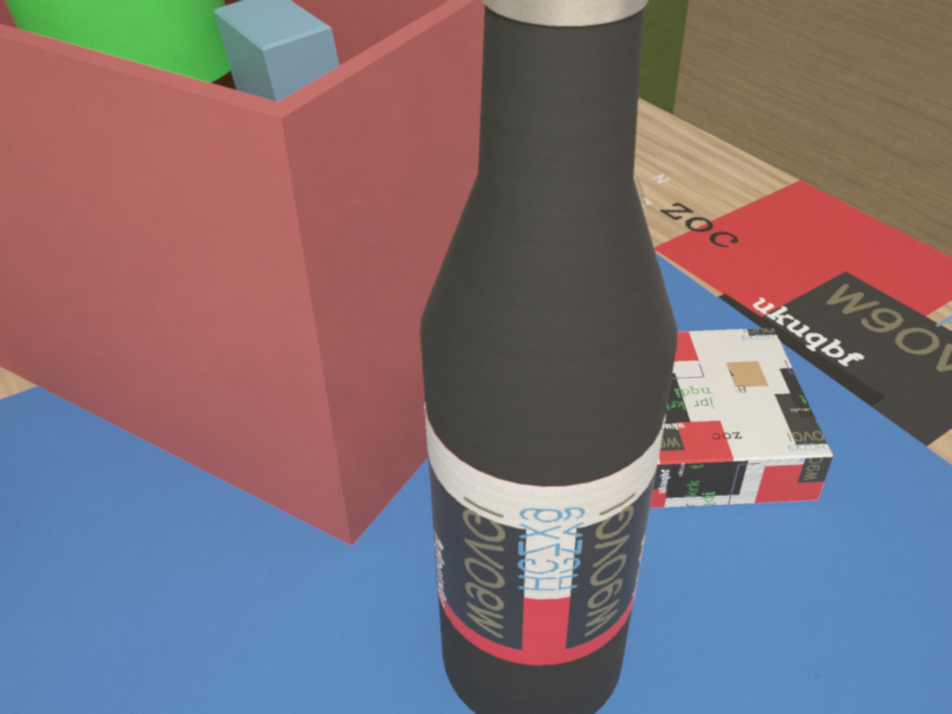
Give me the direct distance from the block seen at (x=275, y=47) to the spot at (x=769, y=48).
(a) 224.8 centimetres
(b) 377.6 centimetres
(a)

Tell me the distance from the camera to the block seen at (x=275, y=47).
(a) 64.6 centimetres
(b) 33.7 centimetres
(b)

I'd like the distance from the camera to the spot at (x=769, y=48).
(a) 57.2 centimetres
(b) 232.1 centimetres
(c) 145.5 centimetres
(d) 91.3 centimetres
(b)

For the log: distance between the spot at (x=576, y=86) and the spot at (x=710, y=346)?
(a) 11.3 centimetres
(b) 23.7 centimetres
(c) 50.0 centimetres
(d) 5.3 centimetres
(b)

Is the spot at (x=710, y=346) more than 30 centimetres from where the picture was taken?
(a) No
(b) Yes
(b)

How far do you reckon the spot at (x=912, y=675) is from the spot at (x=541, y=489)?
(a) 8.8 centimetres
(b) 17.0 centimetres
(c) 4.5 centimetres
(d) 2.4 centimetres
(b)

What's the depth of the spot at (x=541, y=489) in this frame?
(a) 48.6 centimetres
(b) 31.7 centimetres
(c) 20.7 centimetres
(c)

The spot at (x=649, y=313) is how far from the spot at (x=451, y=591)?
(a) 14.9 centimetres
(b) 10.6 centimetres
(c) 7.5 centimetres
(b)

